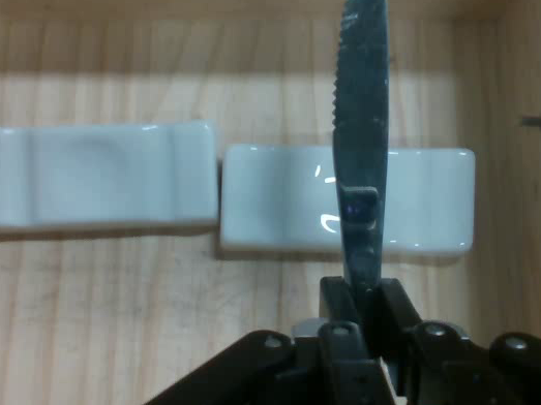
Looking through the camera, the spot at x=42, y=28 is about 28.7 centimeters away.
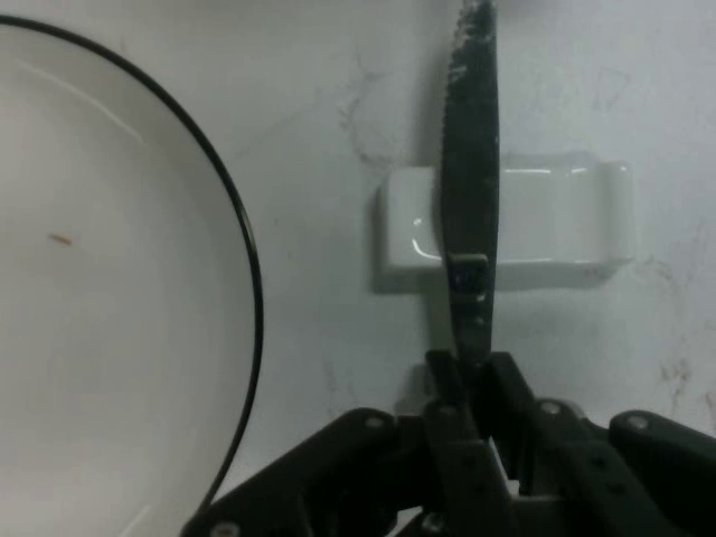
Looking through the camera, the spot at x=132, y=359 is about 20.5 centimeters away.
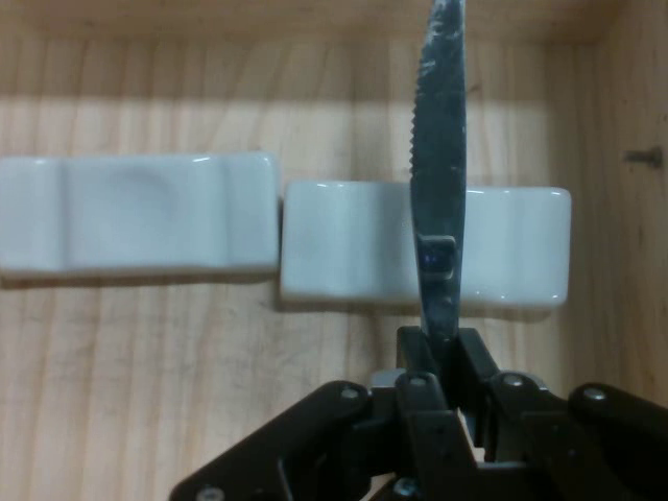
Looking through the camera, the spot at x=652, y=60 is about 21.1 centimeters away.
